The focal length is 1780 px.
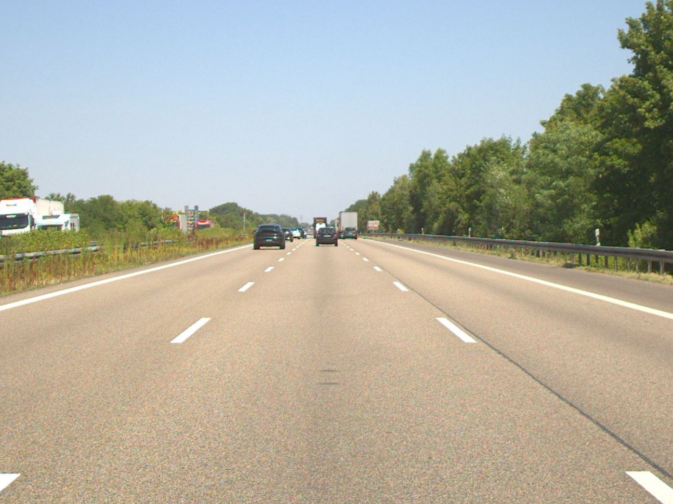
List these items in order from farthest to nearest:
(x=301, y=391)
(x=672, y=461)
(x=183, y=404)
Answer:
1. (x=301, y=391)
2. (x=183, y=404)
3. (x=672, y=461)

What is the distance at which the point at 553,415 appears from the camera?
14.1 m

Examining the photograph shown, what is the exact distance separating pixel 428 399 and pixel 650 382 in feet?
9.36

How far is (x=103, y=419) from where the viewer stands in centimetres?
1374

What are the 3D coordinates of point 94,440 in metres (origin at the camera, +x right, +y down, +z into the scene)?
(-1.69, 1.31, 12.44)

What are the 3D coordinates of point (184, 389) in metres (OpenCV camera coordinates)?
(-1.38, 1.24, 16.15)

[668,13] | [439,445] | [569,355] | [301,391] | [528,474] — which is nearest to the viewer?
[528,474]

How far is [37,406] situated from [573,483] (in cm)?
586

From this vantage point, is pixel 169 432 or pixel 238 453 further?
pixel 169 432

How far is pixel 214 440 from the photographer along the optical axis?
12325 millimetres

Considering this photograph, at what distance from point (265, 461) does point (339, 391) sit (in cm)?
479

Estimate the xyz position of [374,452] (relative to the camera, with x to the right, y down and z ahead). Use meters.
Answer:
(0.25, 1.32, 11.77)

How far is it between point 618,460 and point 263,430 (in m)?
2.80

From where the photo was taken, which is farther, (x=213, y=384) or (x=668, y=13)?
(x=668, y=13)

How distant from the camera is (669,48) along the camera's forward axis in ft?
197

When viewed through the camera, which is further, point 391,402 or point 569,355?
point 569,355

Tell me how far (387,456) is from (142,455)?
1.60m

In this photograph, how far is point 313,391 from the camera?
52.8 ft

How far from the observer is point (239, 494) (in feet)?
33.1

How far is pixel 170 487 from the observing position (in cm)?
1024

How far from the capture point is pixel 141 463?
11302 millimetres

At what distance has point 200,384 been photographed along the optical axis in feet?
55.3

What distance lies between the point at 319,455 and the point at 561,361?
8.50 metres
